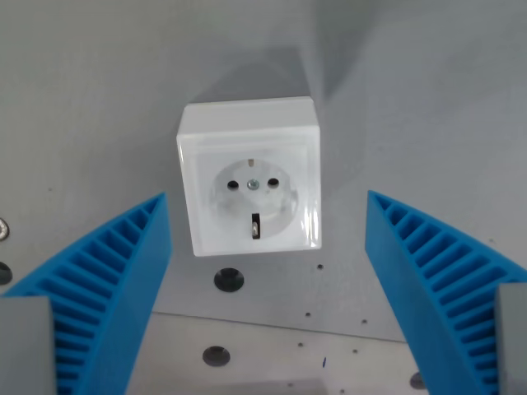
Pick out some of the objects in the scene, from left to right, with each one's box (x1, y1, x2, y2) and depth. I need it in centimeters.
1. metal screw: [0, 218, 9, 241], 28.2 cm
2. white electrical socket: [177, 97, 321, 256], 23.0 cm
3. metal screw: [247, 179, 259, 190], 23.6 cm

